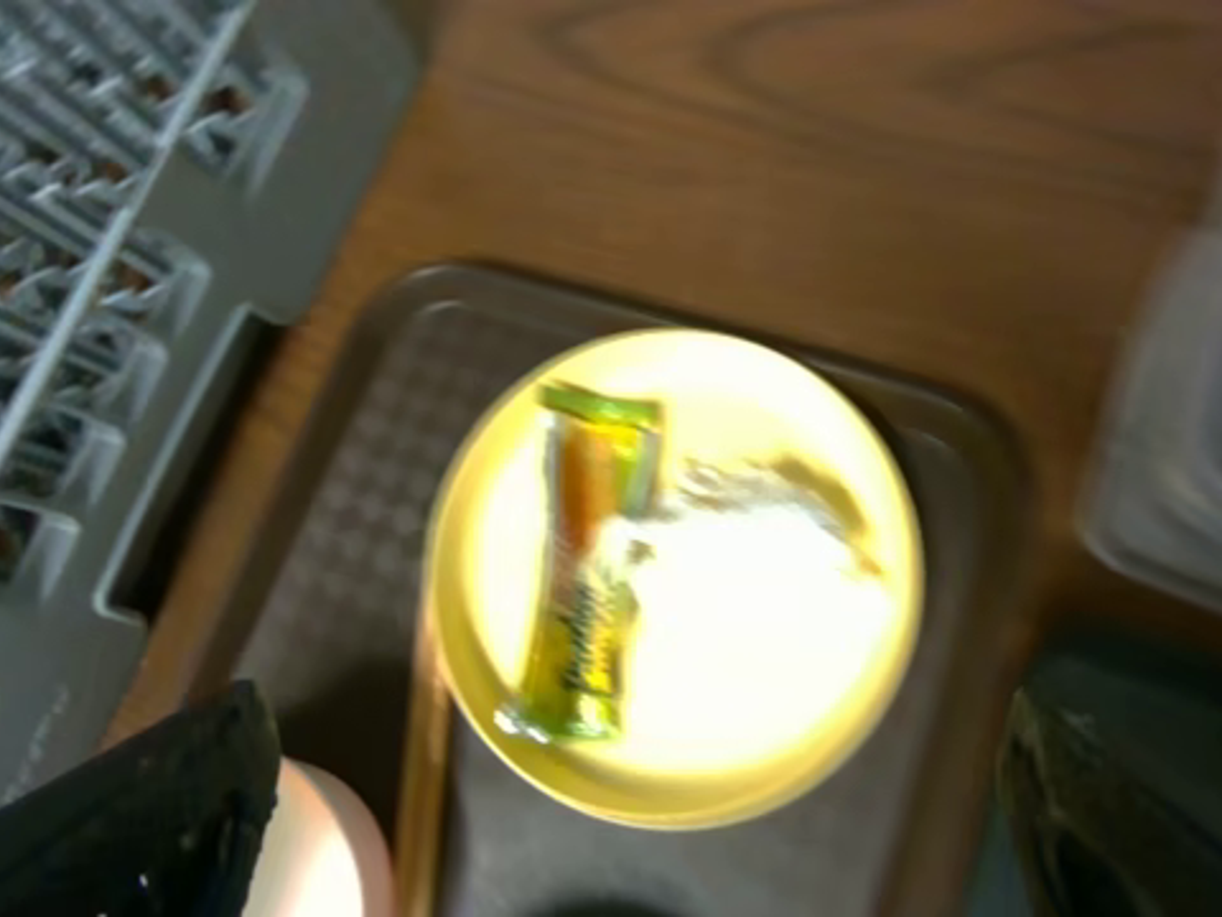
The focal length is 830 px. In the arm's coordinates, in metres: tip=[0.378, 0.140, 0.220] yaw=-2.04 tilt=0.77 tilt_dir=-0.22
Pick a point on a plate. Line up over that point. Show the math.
Plate: pixel (719, 411)
Where the gripper would land: (772, 736)
Error right in the picture: about -0.015 m
Error up in the picture: about 0.122 m
Picture right, in the arm's axes = (cos(yaw), sin(yaw)) = (cos(-2.04), sin(-2.04)) = (-0.452, -0.892)
Picture up, in the arm's axes = (-sin(yaw), cos(yaw)) = (0.892, -0.452)
Move = error right * picture right + error up * picture up = -0.015 * (-0.452, -0.892) + 0.122 * (0.892, -0.452) = (0.116, -0.042) m
Target = tip + move = (0.378, 0.140) + (0.116, -0.042) = (0.494, 0.098) m
Distance to move = sqrt(0.116^2 + (-0.042)^2) = 0.123 m
Lined up before moving (within 0.02 m)? 0.123 >= 0.02, so no
